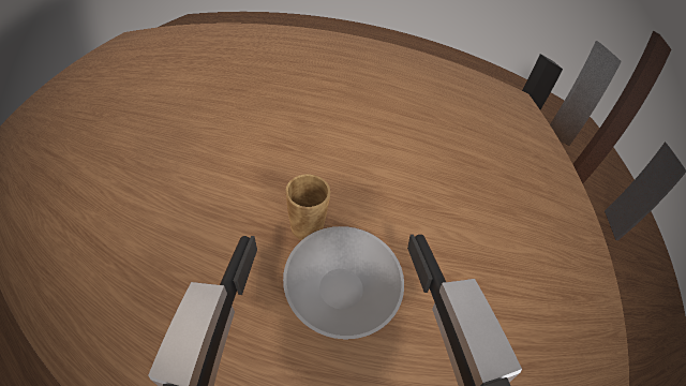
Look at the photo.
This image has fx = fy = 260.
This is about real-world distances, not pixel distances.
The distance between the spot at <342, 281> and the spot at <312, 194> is 8 cm.
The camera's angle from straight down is 40°.
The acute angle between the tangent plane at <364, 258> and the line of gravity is 49°.
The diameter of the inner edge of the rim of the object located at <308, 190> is 3 cm.
